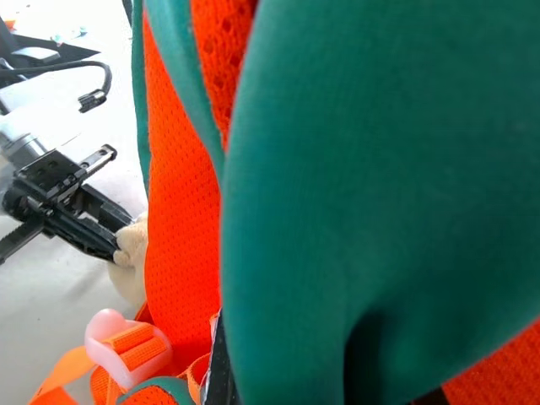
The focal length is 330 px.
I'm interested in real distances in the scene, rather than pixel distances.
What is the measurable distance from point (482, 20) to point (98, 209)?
27.6 centimetres

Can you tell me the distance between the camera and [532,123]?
44 mm

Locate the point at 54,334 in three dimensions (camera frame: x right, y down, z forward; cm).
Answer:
(-15.8, 9.9, 24.6)

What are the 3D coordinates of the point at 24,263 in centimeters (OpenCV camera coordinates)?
(-21.6, 5.5, 29.4)

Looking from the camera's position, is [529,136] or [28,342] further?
[28,342]

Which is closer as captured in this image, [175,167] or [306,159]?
[306,159]

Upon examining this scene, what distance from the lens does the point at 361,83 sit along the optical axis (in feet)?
0.149

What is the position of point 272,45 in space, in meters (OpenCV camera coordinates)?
(0.001, -0.022, 0.046)

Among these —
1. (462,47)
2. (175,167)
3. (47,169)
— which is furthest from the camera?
(47,169)

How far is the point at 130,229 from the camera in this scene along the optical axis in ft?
0.796

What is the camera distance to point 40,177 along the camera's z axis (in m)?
0.237

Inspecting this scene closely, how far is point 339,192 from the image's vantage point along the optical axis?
4.9cm

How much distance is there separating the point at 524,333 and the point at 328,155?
0.053m

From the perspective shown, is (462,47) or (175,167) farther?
(175,167)

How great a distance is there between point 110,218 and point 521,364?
0.263m

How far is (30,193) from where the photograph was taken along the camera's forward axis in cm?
23.3

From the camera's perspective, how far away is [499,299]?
56 millimetres

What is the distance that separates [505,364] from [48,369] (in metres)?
0.268

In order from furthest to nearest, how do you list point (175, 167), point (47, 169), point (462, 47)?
point (47, 169) > point (175, 167) > point (462, 47)

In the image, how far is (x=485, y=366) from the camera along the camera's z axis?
0.224ft

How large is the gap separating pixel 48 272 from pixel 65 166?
0.101 meters

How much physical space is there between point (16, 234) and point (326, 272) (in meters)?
0.262

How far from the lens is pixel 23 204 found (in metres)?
0.235
